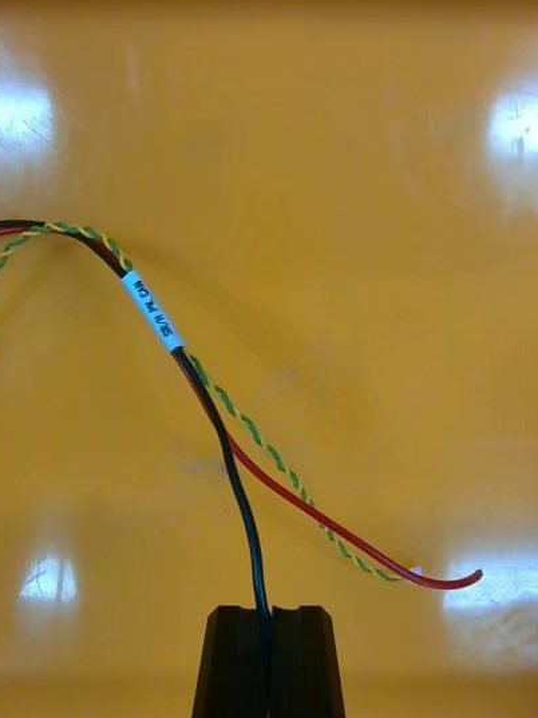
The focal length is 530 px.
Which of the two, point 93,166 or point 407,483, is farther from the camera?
point 407,483

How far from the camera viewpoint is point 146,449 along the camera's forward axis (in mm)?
168

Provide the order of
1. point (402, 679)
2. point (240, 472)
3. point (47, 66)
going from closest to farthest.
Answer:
point (47, 66), point (240, 472), point (402, 679)

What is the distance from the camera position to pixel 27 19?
0.457 feet

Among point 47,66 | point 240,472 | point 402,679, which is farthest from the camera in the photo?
point 402,679

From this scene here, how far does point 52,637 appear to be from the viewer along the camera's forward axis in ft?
0.604

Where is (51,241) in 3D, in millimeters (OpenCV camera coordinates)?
(-63, -34, 153)

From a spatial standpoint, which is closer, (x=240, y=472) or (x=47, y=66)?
(x=47, y=66)

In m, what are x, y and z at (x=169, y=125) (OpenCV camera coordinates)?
(-0.027, -0.065, 0.146)

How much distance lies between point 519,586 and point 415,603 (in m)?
0.037

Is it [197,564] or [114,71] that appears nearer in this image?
[114,71]

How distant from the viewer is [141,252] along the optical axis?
6.05 inches

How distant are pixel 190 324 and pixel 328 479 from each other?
6.7cm

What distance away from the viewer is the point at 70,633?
0.184 meters

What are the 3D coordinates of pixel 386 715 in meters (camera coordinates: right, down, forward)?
(0.044, 0.134, 0.194)

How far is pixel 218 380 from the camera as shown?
0.534 ft

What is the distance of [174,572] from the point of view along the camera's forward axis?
178mm

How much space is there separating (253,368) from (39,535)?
9.2 centimetres

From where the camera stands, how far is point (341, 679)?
0.190 m

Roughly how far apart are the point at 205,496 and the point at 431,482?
74mm

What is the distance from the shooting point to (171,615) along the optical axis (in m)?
0.182

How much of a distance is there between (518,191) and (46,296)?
141mm

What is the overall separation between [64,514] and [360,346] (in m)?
0.110
